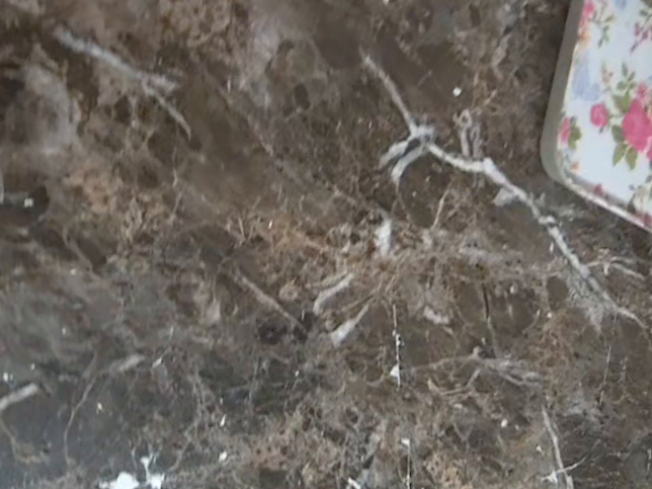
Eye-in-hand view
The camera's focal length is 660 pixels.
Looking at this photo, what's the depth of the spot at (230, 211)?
about 26.5 cm
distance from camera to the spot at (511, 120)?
about 34.3 cm
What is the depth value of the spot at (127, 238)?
about 24.3 cm
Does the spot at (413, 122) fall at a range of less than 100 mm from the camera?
no
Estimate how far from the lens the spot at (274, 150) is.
about 27.5 cm
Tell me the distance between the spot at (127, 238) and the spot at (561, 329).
about 23.5 cm
